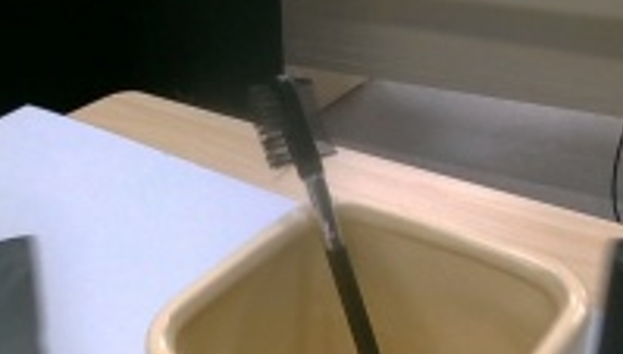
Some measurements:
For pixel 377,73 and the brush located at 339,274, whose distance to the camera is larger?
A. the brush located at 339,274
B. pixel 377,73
B
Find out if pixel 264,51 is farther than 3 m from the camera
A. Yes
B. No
B
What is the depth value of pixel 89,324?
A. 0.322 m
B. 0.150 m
A
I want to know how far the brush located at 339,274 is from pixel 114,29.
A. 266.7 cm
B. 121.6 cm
B
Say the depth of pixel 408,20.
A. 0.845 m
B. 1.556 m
B
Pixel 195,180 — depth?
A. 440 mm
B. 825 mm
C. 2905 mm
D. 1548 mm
A
